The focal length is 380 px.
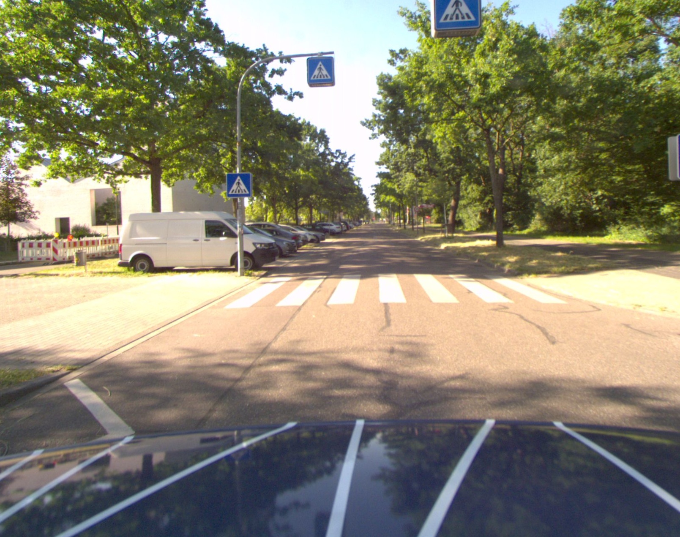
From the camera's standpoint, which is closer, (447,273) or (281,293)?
(281,293)

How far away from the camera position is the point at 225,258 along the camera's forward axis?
12861 millimetres

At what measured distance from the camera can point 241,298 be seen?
368 inches

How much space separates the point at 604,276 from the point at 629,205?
87.0 ft

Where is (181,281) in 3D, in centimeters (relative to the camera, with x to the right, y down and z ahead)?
(-468, 33, 1191)

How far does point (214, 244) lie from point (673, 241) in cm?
1911

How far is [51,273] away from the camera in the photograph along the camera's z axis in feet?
49.8

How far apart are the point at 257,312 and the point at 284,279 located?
4359 mm

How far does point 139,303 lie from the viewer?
9.13 m

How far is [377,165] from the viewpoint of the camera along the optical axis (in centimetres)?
3488

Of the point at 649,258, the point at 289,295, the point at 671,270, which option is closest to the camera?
the point at 289,295

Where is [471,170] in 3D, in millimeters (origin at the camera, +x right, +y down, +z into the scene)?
(13717, -10066, 38080)

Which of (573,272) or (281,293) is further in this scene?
(573,272)

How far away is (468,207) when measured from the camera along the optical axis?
48.5 meters

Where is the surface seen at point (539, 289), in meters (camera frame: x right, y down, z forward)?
(4.91, 0.51, 9.27)

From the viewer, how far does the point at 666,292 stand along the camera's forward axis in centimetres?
806

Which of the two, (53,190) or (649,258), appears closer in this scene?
(649,258)

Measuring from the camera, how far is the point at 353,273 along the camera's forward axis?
12518mm

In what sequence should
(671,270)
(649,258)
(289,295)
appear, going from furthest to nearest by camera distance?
(649,258)
(671,270)
(289,295)

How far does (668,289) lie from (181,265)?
13392 mm

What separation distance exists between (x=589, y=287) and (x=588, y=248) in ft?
31.5

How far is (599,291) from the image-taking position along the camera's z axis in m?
8.59

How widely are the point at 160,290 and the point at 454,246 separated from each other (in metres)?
16.4
